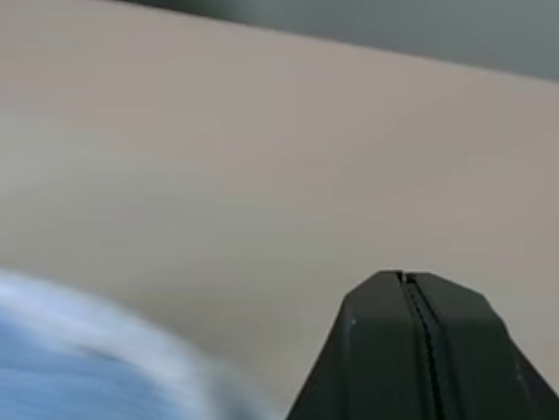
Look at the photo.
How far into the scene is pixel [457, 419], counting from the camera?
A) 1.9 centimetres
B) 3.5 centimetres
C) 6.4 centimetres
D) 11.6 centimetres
C

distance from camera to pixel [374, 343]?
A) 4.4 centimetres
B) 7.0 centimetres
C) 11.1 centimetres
B

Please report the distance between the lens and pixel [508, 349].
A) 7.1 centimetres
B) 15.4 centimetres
A

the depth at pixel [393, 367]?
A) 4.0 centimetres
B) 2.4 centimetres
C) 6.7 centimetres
C

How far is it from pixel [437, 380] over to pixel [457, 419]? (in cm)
0.4 centimetres

